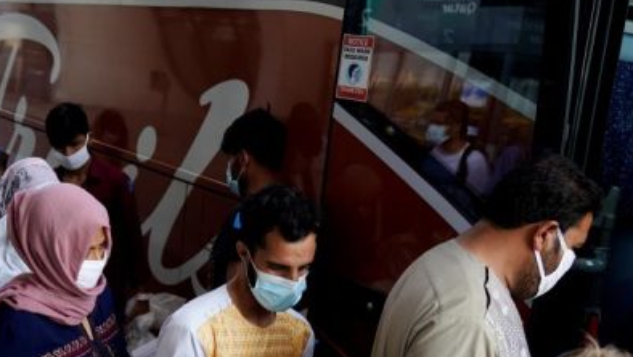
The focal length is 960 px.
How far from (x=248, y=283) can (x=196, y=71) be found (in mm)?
2133

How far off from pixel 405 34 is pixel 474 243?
129 cm

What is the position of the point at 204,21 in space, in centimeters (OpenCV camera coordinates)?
(-53, -74, 460)

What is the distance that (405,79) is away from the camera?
3.31 m

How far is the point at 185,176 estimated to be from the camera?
4.72 meters

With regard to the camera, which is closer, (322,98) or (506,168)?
(506,168)

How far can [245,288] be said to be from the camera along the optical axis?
2.74m

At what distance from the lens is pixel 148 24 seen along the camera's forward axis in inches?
200

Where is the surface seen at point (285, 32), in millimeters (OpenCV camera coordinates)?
(-129, -603, 4001)

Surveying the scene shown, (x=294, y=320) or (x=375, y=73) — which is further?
(x=375, y=73)

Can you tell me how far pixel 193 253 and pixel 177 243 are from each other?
0.58 ft

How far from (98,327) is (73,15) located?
3558mm

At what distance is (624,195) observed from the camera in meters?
3.48

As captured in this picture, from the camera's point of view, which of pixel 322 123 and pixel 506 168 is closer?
pixel 506 168

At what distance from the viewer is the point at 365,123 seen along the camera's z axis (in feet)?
11.4

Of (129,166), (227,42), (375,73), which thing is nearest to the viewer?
(375,73)

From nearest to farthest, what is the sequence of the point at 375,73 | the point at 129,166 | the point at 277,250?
the point at 277,250
the point at 375,73
the point at 129,166

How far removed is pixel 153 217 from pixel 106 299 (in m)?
2.02

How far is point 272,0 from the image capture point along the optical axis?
13.4ft

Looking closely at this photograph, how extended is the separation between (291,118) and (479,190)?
1.14 metres

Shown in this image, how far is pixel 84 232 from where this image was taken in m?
2.71

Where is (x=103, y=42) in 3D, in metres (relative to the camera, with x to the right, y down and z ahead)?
(-1.24, -0.79, 5.65)

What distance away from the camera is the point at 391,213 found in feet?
10.8
